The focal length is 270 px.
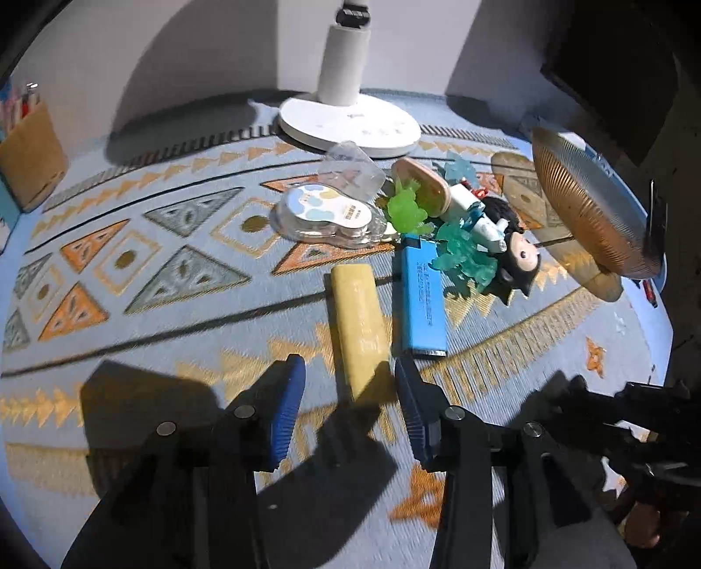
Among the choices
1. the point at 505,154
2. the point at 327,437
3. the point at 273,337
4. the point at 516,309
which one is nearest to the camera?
the point at 327,437

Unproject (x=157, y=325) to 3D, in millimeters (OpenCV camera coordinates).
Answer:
(-108, 19, 125)

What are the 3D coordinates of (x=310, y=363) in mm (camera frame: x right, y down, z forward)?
(-19, 36, 132)

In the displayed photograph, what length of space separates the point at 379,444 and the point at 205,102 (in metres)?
0.396

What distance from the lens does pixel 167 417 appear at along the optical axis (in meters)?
0.103

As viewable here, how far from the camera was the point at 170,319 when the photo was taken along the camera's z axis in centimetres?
12.9

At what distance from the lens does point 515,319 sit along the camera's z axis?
0.549 ft

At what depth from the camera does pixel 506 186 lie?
26.4 cm

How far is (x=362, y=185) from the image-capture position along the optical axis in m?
0.187

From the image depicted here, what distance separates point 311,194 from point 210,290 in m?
0.089

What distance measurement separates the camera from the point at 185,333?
12.7cm

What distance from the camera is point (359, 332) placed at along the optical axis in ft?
0.433

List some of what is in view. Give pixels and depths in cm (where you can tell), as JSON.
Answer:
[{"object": "yellow bar", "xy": [357, 324], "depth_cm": 13.4}, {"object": "green toy", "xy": [405, 208], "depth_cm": 17.8}, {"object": "teal toy", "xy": [465, 258], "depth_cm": 16.1}, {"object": "blue lighter", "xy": [423, 302], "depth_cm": 14.6}, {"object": "clear plastic case", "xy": [324, 215]}, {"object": "black-haired doll", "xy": [519, 258], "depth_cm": 15.3}]

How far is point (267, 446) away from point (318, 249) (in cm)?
12.5

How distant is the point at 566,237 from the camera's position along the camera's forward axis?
245mm

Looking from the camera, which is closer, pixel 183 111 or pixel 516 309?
pixel 516 309

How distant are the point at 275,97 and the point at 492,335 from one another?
0.361 meters

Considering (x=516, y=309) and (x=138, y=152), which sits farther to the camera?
(x=138, y=152)
